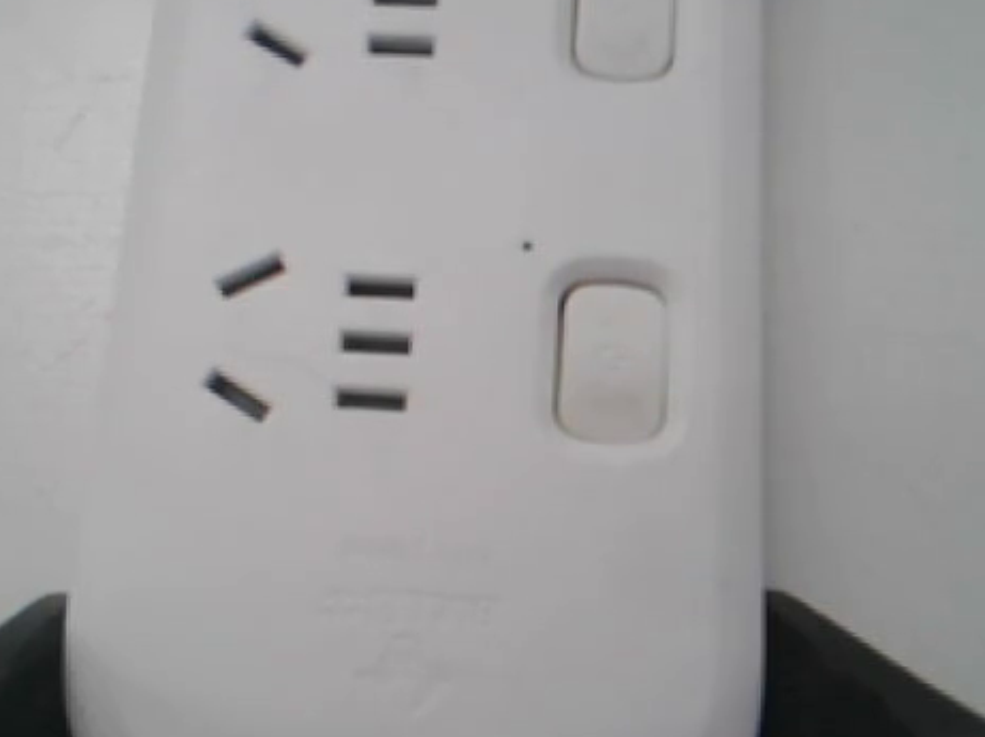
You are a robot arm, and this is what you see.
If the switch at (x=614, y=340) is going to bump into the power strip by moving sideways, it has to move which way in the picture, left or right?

left

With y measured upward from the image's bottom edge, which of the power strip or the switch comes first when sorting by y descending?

the switch

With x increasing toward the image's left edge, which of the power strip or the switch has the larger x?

the power strip

